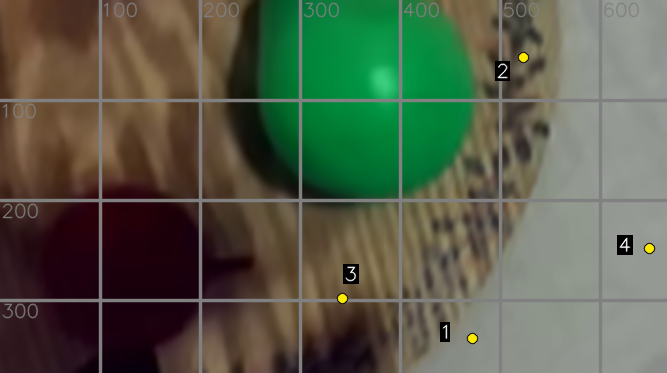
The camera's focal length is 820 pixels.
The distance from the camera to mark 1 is 0.296 m.
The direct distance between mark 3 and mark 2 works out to 0.111 m.
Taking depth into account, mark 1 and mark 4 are 0.087 m apart.
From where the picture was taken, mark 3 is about 0.277 m away.
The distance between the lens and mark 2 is 0.295 m.
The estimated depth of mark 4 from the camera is 0.317 m.
